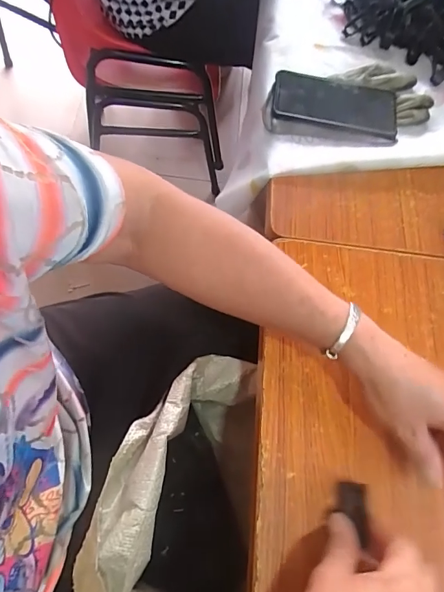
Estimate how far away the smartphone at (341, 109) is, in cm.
51.3
